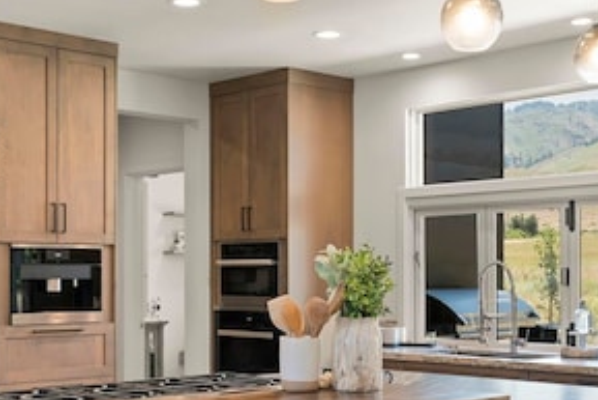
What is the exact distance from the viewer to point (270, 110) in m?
6.67

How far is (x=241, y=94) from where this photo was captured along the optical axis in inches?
270

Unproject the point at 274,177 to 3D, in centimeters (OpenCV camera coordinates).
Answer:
(-16, -14, 661)

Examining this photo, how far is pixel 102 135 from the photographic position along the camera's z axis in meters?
5.90

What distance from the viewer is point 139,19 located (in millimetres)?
5371

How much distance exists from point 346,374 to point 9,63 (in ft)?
10.5

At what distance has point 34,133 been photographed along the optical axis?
219 inches

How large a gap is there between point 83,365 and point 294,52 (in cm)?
223

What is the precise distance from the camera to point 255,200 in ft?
22.0

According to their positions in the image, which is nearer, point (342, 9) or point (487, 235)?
point (342, 9)

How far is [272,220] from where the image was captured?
6593mm

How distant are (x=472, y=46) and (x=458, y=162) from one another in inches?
141

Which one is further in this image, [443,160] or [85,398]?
[443,160]

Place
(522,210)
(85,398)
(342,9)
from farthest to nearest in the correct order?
(522,210) > (342,9) > (85,398)

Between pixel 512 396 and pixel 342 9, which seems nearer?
pixel 512 396

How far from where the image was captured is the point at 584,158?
5.91m

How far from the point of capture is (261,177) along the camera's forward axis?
6.68m

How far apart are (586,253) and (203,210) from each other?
2626 mm

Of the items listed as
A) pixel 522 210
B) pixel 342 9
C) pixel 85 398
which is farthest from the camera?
pixel 522 210

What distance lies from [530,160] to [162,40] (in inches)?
89.7

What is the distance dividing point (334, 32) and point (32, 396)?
125 inches

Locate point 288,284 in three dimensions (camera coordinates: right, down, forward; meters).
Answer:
(-0.07, 0.54, 6.48)

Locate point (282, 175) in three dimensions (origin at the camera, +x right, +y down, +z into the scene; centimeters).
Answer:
(-11, -16, 655)
